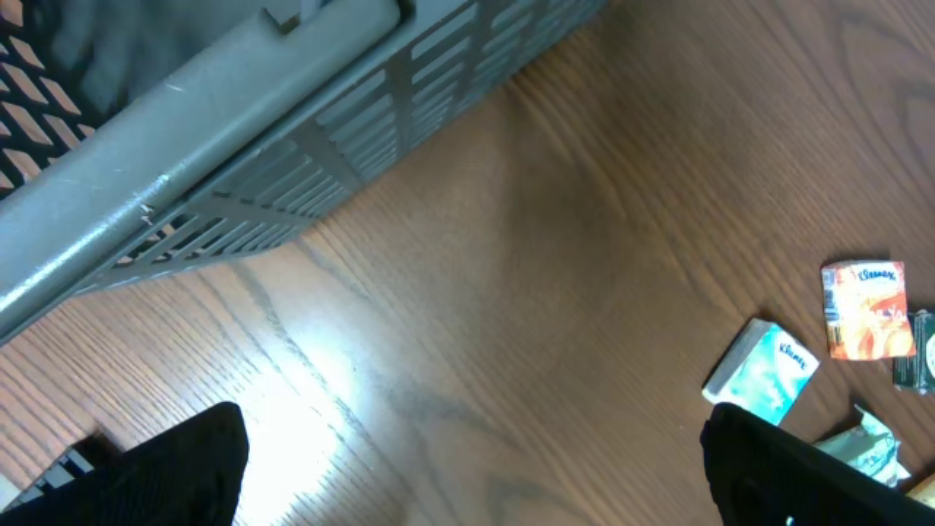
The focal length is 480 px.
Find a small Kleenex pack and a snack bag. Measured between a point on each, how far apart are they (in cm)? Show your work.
Small Kleenex pack: at (767, 366), depth ~ 34.7 cm
Snack bag: at (865, 284), depth ~ 35.3 cm
Gap in the image plane ~ 9.9 cm
Depth gap = 35.3 - 34.7 = 0.6 cm
Distance = sqrt(gap in the image plane**2 + depth gap**2) = sqrt(9.9**2 + 0.6**2) = 9.9 cm
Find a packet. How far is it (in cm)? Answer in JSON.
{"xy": [865, 446], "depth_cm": 35.6}
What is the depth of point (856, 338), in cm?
35.8
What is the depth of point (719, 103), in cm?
37.8
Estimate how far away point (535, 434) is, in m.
0.361
